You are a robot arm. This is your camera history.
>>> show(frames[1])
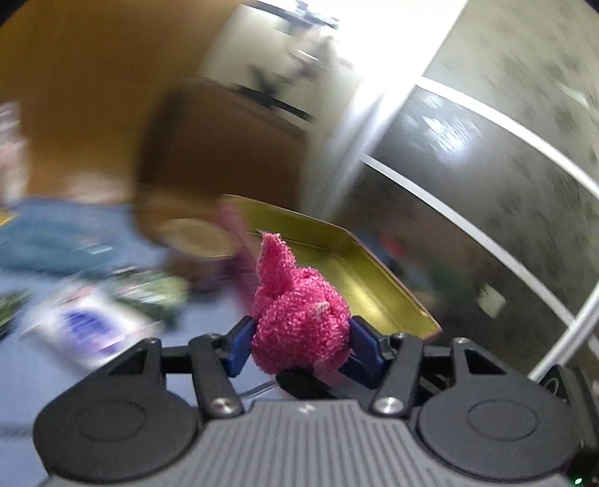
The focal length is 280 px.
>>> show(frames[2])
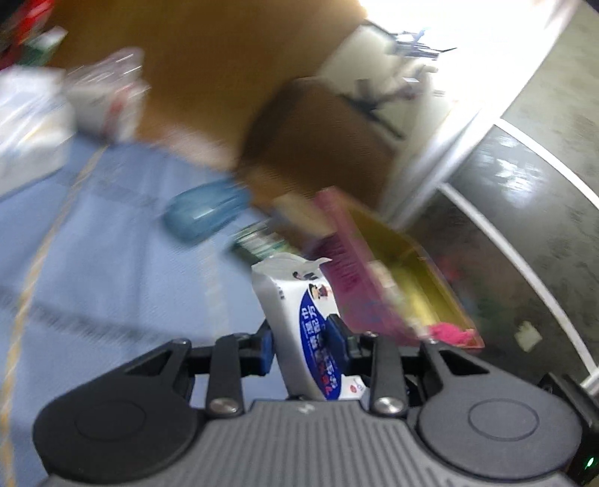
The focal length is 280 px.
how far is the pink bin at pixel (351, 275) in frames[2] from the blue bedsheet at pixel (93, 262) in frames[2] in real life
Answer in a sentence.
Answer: The real-world distance between the blue bedsheet at pixel (93, 262) in frames[2] and the pink bin at pixel (351, 275) in frames[2] is approximately 0.290 m.
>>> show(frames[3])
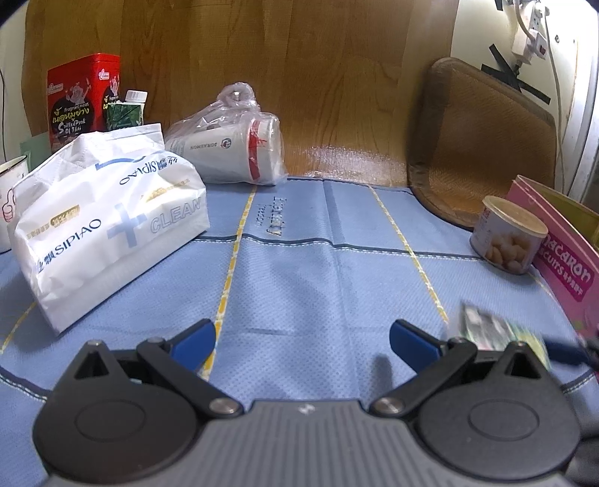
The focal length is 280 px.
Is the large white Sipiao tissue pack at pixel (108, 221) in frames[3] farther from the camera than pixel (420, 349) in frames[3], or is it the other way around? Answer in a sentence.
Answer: Of the large white Sipiao tissue pack at pixel (108, 221) in frames[3] and pixel (420, 349) in frames[3], the one sitting further away is the large white Sipiao tissue pack at pixel (108, 221) in frames[3].
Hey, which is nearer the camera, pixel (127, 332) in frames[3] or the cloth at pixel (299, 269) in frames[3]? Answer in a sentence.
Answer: Out of pixel (127, 332) in frames[3] and the cloth at pixel (299, 269) in frames[3], closest to the camera is pixel (127, 332) in frames[3].
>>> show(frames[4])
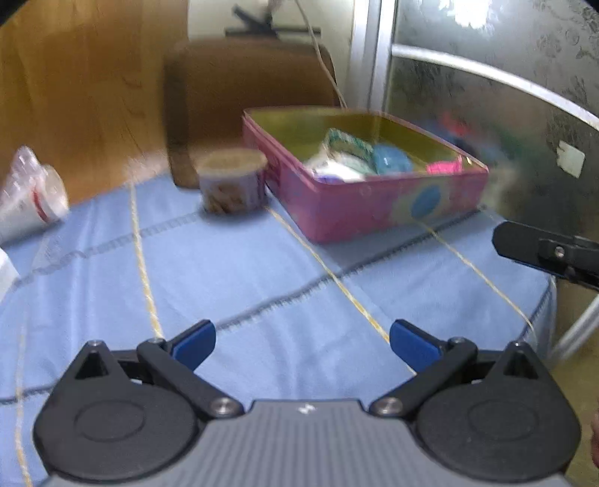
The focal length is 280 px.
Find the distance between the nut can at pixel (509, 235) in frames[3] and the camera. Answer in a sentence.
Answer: The nut can at pixel (509, 235) in frames[3] sits 0.229 m from the camera.
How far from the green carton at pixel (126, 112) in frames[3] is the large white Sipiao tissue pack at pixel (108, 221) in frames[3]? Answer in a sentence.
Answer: Going straight from the large white Sipiao tissue pack at pixel (108, 221) in frames[3] to the green carton at pixel (126, 112) in frames[3] covers 0.203 m.
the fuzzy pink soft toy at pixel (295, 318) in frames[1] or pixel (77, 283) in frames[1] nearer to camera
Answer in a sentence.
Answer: Out of the fuzzy pink soft toy at pixel (295, 318) in frames[1] and pixel (77, 283) in frames[1], closest to the camera is the fuzzy pink soft toy at pixel (295, 318) in frames[1].
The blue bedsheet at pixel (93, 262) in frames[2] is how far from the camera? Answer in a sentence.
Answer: From the lens, the blue bedsheet at pixel (93, 262) in frames[2] is about 0.171 m away.
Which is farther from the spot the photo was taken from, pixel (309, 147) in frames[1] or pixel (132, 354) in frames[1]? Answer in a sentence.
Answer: Of the two, pixel (309, 147) in frames[1] and pixel (132, 354) in frames[1], the farther is pixel (309, 147) in frames[1].
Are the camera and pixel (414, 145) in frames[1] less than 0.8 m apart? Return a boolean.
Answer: True
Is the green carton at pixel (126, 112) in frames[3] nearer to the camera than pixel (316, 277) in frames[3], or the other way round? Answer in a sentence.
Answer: Looking at pixel (316, 277) in frames[3] and the green carton at pixel (126, 112) in frames[3], the camera sits closer to pixel (316, 277) in frames[3].
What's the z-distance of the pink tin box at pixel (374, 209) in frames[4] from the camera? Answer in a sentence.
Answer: Seen from the camera, the pink tin box at pixel (374, 209) in frames[4] lies at a depth of 0.289 m.
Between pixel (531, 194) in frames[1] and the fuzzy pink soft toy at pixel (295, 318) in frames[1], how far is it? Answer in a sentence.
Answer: The vector from the fuzzy pink soft toy at pixel (295, 318) in frames[1] to pixel (531, 194) in frames[1] has a length of 0.653 m.
